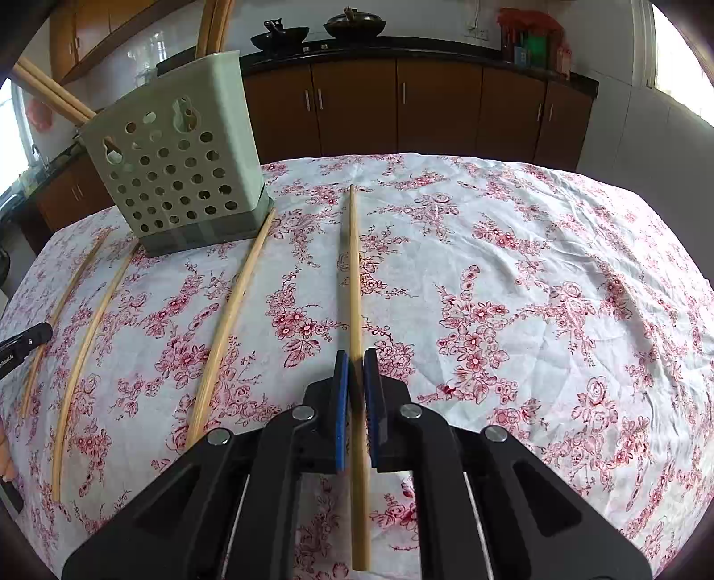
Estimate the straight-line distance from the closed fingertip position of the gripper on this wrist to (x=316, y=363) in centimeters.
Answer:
2.2

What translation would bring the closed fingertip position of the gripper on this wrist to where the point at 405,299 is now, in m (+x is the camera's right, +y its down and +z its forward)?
(0.027, -0.031, 0.028)

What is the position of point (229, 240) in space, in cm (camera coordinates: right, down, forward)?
(-10.4, -4.0, 20.5)

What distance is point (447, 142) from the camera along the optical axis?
1.202m

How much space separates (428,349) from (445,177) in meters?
0.199

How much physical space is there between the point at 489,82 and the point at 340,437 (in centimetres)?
148.9

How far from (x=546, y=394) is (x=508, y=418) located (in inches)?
1.06

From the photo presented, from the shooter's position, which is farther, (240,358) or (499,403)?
(240,358)

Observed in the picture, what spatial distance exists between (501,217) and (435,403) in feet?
0.569

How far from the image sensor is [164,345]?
14.2 cm

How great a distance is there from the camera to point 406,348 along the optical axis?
0.137 meters

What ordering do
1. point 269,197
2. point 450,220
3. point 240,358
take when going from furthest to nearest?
point 269,197, point 450,220, point 240,358

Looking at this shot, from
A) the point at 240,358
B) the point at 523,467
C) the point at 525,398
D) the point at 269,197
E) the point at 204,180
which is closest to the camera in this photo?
the point at 523,467

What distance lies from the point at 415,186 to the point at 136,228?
26.2 centimetres

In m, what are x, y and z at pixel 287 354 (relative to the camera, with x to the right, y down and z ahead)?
(-0.036, 0.034, 0.138)

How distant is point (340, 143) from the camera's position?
1.227 metres

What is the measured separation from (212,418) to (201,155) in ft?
0.531

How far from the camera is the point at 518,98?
0.954 m

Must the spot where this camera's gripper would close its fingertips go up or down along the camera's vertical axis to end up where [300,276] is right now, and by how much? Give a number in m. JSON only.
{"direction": "up", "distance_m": 0.045}

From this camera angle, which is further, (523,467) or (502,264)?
(502,264)

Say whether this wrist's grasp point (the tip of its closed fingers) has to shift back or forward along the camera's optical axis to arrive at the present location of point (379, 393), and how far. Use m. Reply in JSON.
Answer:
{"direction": "back", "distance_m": 0.046}

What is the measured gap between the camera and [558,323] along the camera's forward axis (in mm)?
137

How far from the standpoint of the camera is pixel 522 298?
5.99 inches

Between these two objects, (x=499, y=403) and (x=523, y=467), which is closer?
(x=523, y=467)

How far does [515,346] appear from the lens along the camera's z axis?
0.428 feet

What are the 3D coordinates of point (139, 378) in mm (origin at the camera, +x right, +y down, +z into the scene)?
(-136, 55, 126)

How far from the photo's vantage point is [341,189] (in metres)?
0.245
